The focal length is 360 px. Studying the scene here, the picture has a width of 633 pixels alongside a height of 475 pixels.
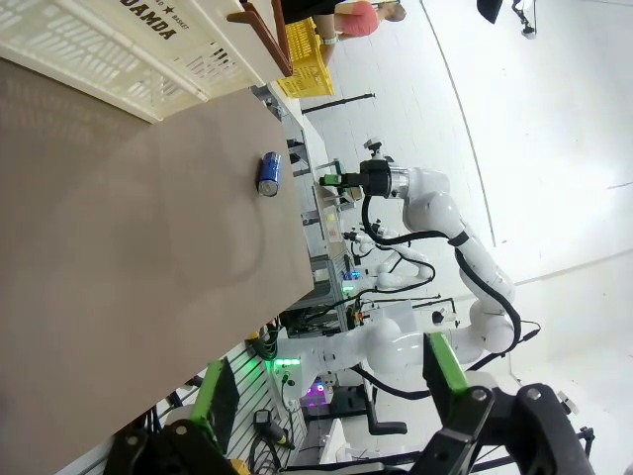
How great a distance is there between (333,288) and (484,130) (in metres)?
2.807

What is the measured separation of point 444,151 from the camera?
13.359 ft

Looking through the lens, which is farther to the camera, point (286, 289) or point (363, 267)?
point (363, 267)

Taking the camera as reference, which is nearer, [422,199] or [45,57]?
[45,57]

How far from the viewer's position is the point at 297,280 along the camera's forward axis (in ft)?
3.368

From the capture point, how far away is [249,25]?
28.5cm

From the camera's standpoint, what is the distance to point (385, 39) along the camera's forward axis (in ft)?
13.459

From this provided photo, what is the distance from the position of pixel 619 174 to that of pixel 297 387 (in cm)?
469.0

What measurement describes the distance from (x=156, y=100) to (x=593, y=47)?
5.424 meters

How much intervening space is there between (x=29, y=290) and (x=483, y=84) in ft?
15.444

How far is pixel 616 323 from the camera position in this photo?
11.349 ft

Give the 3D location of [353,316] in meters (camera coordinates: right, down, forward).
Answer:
(0.298, 0.599, 2.899)

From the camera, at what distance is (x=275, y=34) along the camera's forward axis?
0.403m

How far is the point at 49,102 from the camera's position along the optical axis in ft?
0.850

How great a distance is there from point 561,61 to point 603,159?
1367 mm

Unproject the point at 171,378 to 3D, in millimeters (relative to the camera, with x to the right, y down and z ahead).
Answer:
(-175, 162, 386)

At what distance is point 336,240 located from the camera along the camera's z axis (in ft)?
9.481

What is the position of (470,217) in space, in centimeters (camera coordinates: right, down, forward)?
(184.9, -31.4, 406.6)

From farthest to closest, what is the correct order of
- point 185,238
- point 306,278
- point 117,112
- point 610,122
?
1. point 610,122
2. point 306,278
3. point 185,238
4. point 117,112

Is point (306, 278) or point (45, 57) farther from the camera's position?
point (306, 278)

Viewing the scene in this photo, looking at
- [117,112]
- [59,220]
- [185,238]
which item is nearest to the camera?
[59,220]

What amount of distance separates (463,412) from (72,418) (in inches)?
11.82

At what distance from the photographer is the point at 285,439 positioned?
0.941 meters
